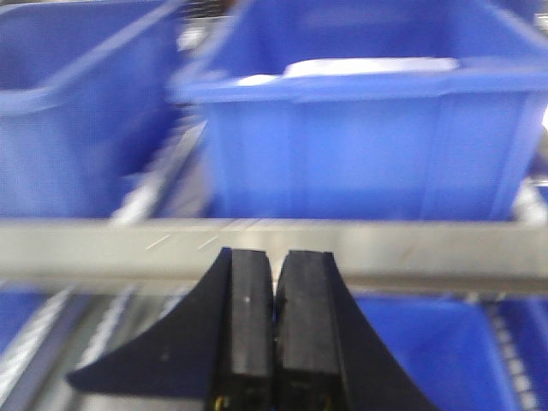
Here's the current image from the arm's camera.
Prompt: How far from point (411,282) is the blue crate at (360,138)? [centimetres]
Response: 18.5 centimetres.

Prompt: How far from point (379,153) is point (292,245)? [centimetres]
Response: 14.3 centimetres.

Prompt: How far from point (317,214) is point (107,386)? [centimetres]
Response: 40.9 centimetres.

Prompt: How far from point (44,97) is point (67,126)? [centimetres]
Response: 3.4 centimetres.

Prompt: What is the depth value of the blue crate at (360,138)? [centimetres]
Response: 41.7 centimetres.

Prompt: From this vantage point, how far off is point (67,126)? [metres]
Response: 0.426 metres.

